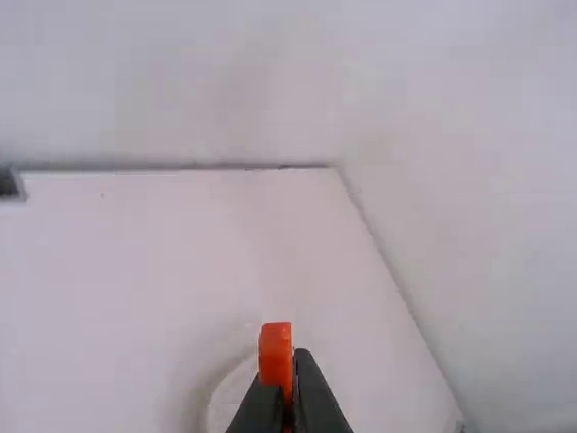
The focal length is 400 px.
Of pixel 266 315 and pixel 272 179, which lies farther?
pixel 272 179

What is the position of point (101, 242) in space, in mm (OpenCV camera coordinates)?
(-200, 28, 421)

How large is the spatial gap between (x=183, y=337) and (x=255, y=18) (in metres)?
0.343

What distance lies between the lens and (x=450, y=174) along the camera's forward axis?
2.971ft

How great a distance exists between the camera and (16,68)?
30.3cm

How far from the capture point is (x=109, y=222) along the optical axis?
17.40 inches

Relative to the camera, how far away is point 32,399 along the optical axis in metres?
0.306

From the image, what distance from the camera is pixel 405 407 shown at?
0.749 meters

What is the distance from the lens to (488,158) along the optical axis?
0.864 meters

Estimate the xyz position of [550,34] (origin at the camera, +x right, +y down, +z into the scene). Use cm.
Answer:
(51.5, -35.9, 78.9)

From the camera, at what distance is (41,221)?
38.3 cm

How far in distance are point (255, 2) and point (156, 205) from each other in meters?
0.269

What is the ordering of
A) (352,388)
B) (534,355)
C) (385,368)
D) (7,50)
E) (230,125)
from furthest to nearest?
(534,355)
(385,368)
(352,388)
(230,125)
(7,50)

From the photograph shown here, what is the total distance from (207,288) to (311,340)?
0.209 m

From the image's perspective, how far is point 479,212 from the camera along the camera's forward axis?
881 mm

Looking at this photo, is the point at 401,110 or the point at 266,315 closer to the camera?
the point at 266,315

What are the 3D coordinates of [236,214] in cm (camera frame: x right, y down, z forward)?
(-8.2, -0.3, 62.9)

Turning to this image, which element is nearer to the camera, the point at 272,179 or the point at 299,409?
the point at 299,409

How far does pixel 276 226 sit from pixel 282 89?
0.817ft

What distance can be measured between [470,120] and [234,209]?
22.72 inches

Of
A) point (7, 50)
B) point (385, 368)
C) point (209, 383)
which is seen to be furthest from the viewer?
point (385, 368)

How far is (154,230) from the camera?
484 mm

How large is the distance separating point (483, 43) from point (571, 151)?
277 millimetres
